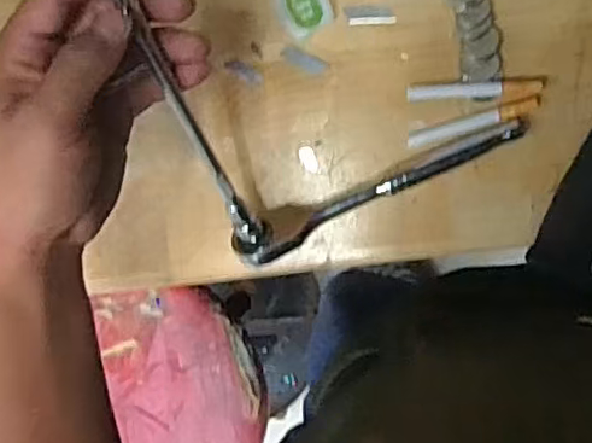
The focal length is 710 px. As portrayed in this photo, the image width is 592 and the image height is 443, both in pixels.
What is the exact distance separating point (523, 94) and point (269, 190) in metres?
0.173

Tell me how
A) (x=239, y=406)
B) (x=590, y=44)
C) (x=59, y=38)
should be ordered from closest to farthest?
1. (x=59, y=38)
2. (x=590, y=44)
3. (x=239, y=406)

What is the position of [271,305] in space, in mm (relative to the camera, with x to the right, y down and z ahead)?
(-43, 151, 1263)

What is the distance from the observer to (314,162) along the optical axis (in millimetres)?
465

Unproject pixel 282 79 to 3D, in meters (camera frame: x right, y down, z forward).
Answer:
(-0.009, -0.094, 0.464)

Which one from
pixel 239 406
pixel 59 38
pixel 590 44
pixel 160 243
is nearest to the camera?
pixel 59 38

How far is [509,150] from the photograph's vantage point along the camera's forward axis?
1.472ft

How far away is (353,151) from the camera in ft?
1.510

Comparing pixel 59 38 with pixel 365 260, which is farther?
pixel 365 260

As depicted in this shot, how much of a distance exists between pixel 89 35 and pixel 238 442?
60.3 cm

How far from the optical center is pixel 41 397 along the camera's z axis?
12.92 inches

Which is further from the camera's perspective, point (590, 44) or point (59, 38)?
point (590, 44)

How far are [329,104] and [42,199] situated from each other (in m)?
0.217

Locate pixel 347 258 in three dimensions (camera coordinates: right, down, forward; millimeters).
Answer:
(35, 25, 470)

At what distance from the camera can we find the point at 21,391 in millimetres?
323

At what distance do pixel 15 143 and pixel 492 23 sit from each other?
297mm

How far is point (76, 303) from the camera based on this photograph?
348 millimetres

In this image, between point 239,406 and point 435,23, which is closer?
point 435,23

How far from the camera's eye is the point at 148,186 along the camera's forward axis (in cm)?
48.5

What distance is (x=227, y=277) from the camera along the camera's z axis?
0.489m

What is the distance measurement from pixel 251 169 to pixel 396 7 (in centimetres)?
14.1

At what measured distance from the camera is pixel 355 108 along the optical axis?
459 millimetres

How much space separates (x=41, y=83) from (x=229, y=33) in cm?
19.1
